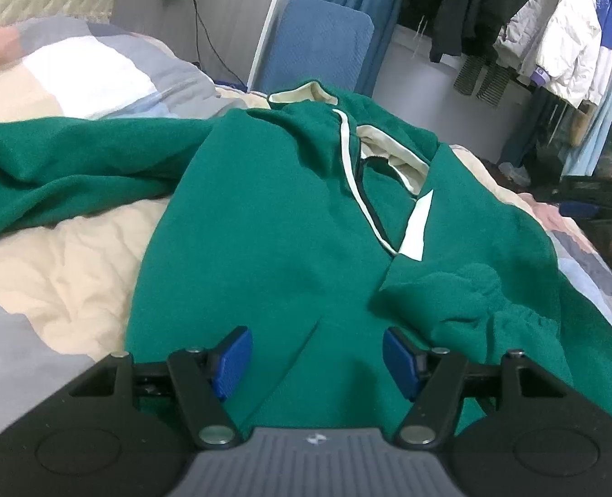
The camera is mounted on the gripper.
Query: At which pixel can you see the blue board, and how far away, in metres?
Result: [318, 42], 1.1 m
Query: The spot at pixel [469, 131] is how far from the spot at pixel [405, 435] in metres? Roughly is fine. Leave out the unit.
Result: 2.6
